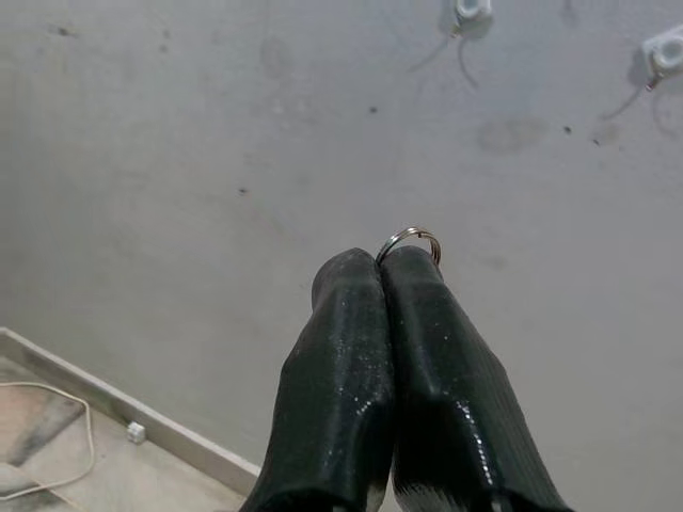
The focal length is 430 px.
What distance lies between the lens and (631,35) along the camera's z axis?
0.49 m

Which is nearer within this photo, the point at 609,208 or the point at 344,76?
the point at 609,208

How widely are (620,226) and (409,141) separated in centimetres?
29.5

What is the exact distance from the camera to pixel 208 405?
916 mm

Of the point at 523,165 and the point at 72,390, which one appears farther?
the point at 72,390

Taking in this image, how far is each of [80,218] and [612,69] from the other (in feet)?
3.20

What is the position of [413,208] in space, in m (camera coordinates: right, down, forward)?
(0.106, -0.064, 0.644)

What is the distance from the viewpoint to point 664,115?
498mm

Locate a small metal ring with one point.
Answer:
(409, 240)

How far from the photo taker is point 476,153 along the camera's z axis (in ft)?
1.93

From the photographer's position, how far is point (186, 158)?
0.81 metres

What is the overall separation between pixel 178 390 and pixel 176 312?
0.19 m

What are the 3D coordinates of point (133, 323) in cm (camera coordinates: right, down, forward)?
(-44.8, 15.5, 93.5)

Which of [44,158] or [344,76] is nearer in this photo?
[344,76]

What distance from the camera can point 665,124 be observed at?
500 mm

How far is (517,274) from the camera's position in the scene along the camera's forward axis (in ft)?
2.00

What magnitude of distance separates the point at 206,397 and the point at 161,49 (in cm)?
68.7

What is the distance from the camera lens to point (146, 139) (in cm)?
83.5
